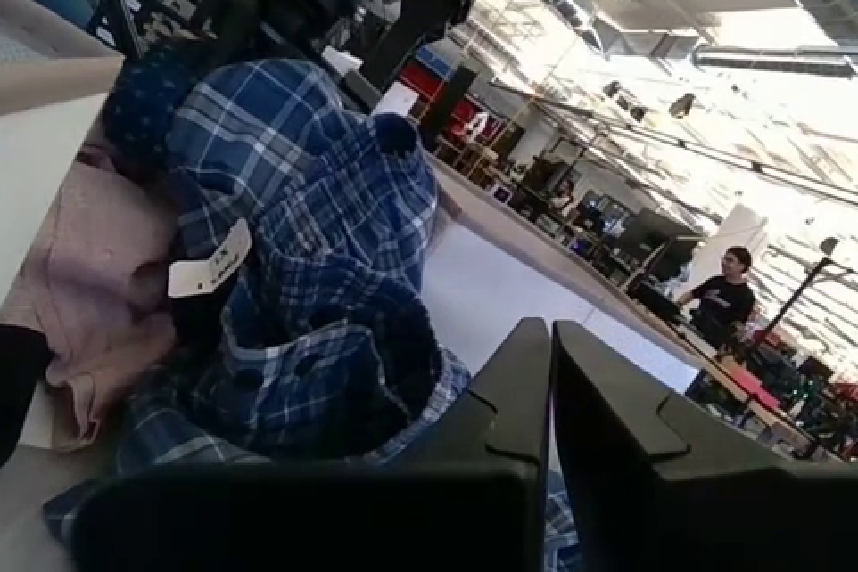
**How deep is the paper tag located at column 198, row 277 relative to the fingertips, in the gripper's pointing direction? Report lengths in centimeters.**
Around 11.7 cm

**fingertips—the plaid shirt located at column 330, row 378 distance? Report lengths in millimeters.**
Around 144 mm

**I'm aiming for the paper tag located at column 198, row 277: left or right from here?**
Left

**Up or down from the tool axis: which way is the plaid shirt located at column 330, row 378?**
Down

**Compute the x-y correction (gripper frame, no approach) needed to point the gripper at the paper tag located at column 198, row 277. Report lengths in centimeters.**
12.8 cm to the left, then 3.6 cm down

